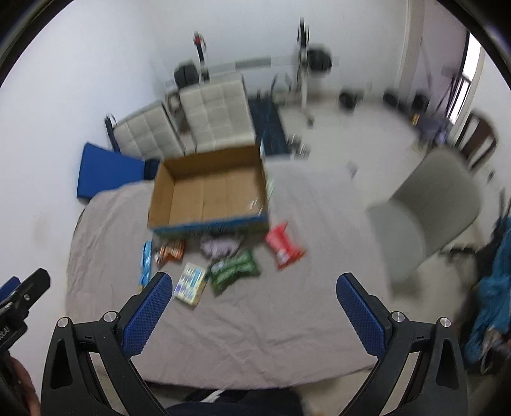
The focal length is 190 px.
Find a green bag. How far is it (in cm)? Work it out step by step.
Pixel: (232, 267)
Endpoints: (209, 282), (255, 260)
Span in pixels = sqrt((255 - 209)^2 + (282 - 260)^2) = 51 px
True span ≈ 13.3 cm
Distance = focal length * true span / span in pixels = 190 * 13.3 / 51 = 49.5 cm
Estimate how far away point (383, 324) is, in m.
0.064
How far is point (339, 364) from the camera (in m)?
0.353
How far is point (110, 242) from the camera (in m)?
0.572
